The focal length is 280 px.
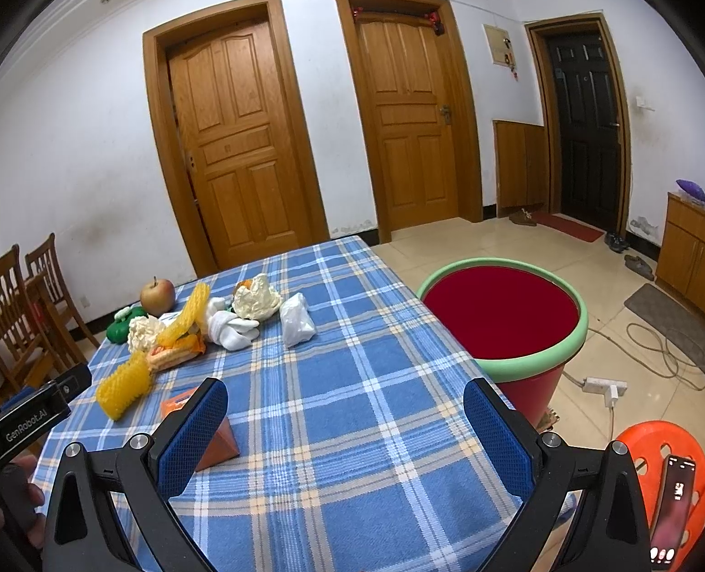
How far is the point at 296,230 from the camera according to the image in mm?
2062

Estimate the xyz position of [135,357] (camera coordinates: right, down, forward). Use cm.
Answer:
(-24.8, 7.9, 24.3)

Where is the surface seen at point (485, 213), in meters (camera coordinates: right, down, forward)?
(1.176, -0.649, 2.243)

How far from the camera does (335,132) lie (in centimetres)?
164.0

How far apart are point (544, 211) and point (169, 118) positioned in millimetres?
3365

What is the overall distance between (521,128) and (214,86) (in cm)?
252.3

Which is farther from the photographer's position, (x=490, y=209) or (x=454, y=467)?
(x=490, y=209)

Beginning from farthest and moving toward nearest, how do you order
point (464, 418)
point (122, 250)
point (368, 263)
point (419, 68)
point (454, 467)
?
point (419, 68)
point (122, 250)
point (368, 263)
point (464, 418)
point (454, 467)

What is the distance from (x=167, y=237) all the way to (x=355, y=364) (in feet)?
6.159

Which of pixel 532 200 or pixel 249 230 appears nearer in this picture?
pixel 249 230

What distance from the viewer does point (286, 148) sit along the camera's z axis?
177.4 centimetres

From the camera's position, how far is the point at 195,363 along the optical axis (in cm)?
28.9

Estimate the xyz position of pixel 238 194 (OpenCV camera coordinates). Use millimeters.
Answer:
(-828, -679, 1868)

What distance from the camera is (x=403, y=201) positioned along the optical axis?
220.1 centimetres

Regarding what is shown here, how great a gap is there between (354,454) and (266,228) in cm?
203.4

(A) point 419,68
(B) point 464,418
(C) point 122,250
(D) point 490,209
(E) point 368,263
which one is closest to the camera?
(B) point 464,418

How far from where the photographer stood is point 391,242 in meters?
2.074

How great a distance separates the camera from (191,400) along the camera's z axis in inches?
3.27

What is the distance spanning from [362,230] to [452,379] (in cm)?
184.2

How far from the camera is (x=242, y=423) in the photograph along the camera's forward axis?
207mm

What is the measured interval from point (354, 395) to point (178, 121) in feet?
7.312

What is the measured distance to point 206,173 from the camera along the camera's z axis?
1.746 meters

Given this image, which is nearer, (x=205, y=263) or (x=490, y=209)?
(x=205, y=263)
